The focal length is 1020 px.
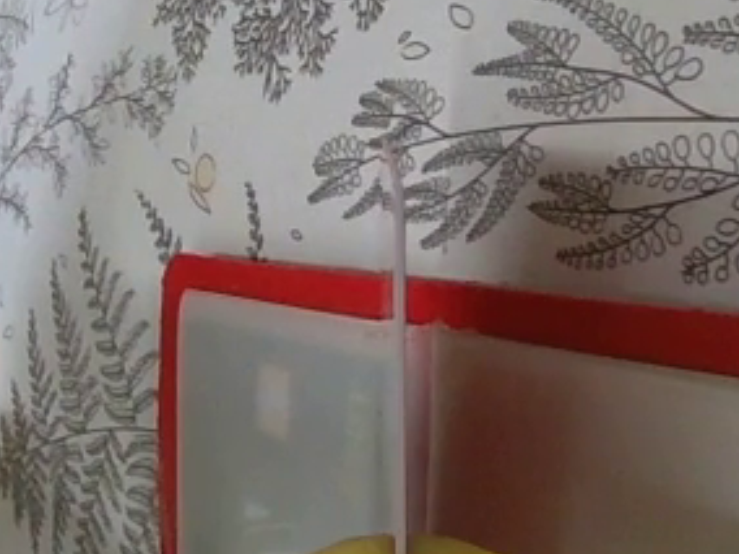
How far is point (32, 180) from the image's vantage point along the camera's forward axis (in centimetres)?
26.6

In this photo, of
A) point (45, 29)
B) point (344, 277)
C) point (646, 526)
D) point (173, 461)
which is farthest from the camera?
point (45, 29)

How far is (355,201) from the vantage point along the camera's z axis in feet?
0.526

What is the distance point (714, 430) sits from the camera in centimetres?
10.5

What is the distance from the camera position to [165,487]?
0.192 m

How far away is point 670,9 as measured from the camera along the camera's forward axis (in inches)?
4.55

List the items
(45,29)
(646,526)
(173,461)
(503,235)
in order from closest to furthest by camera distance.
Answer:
(646,526) → (503,235) → (173,461) → (45,29)

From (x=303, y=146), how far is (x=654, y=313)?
7.8 centimetres

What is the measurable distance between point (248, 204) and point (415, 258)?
4.7 cm

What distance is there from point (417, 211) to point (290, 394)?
0.035 meters

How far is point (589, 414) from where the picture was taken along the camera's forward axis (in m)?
0.118

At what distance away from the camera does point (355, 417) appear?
0.479ft

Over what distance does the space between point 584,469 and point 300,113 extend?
8.2cm

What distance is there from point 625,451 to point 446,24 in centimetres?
6.6

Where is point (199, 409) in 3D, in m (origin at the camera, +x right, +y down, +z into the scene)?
(-0.029, 0.023, 0.179)

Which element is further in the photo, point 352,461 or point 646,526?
point 352,461

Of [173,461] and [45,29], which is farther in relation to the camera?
[45,29]

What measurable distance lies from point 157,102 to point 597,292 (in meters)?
0.121

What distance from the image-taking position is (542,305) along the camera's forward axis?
125 mm

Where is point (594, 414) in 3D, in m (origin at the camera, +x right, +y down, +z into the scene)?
(0.026, 0.016, 0.117)

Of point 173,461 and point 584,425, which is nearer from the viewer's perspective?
point 584,425

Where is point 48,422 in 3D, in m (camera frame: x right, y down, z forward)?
(-0.078, 0.035, 0.252)

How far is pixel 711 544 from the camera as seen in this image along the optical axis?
10.5 centimetres
